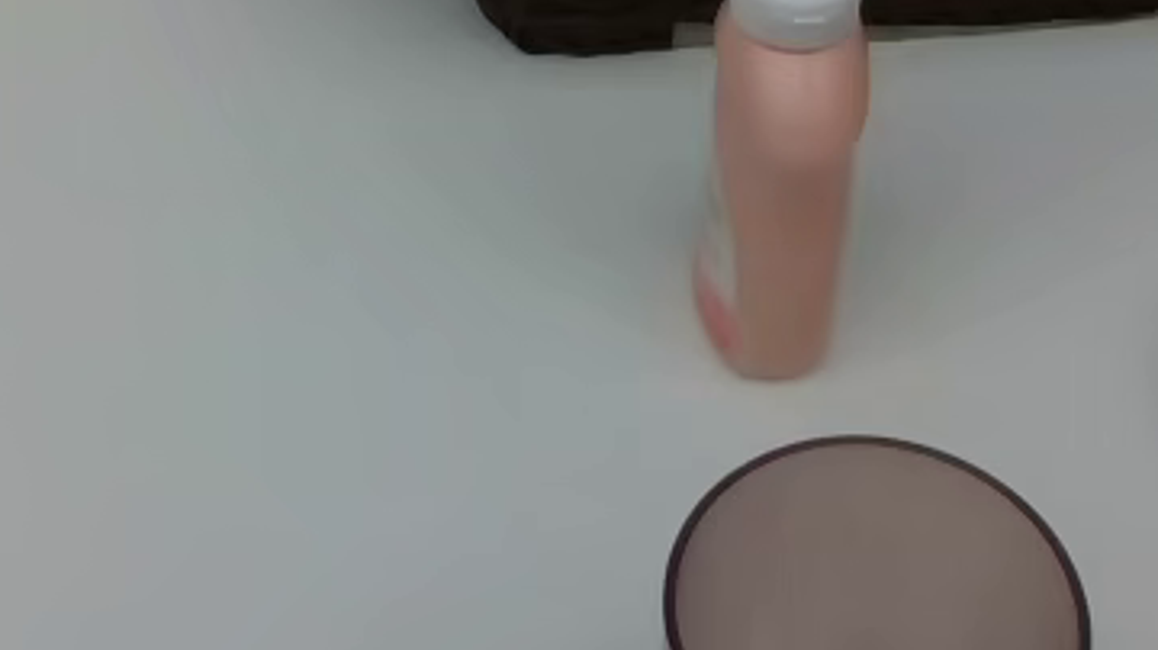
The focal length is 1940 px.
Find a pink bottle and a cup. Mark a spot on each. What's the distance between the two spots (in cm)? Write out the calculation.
Pink bottle: pixel (789, 40), depth ≈ 40.7 cm
Cup: pixel (876, 616), depth ≈ 36.9 cm
Difference in the image plane ≈ 11.5 cm
Depth difference = 40.7 - 36.9 = 3.8 cm
Total distance = √(difference in the image plane² + depth difference²) = √(11.5² + 3.8²) = 12.1 cm
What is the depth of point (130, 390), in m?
0.467
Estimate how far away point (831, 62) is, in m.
0.410
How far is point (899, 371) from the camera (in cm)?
47.3
